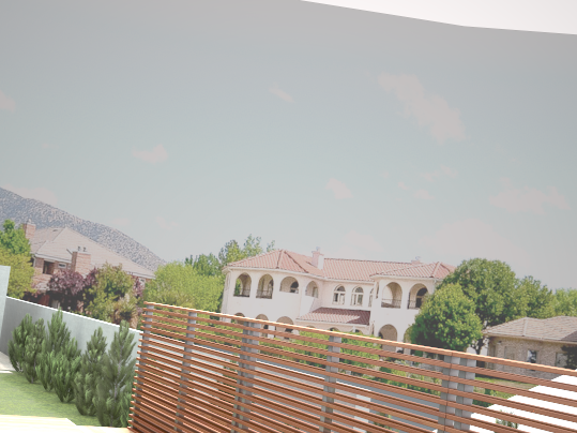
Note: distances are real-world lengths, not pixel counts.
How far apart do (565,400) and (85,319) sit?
57.0 feet

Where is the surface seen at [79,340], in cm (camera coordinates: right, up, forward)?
(-482, -286, 2186)

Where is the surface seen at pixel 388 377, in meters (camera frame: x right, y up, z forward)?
(0.76, -1.24, 7.31)

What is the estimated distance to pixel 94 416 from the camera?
18.4 m

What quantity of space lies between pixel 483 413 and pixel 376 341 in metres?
1.47

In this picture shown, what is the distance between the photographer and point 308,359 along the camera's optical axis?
27.9 ft

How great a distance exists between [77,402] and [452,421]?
42.0 ft

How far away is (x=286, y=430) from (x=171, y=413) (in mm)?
3278

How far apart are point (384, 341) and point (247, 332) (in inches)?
111

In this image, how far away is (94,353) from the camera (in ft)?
60.4

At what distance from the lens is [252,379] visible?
9579 millimetres

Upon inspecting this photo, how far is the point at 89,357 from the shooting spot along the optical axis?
1849 centimetres

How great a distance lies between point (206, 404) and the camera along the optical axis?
1072 cm

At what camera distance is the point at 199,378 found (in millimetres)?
10957

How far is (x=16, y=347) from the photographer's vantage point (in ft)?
80.5

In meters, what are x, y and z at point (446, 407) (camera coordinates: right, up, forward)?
(1.11, -1.34, 6.65)

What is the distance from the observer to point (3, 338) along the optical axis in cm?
3101
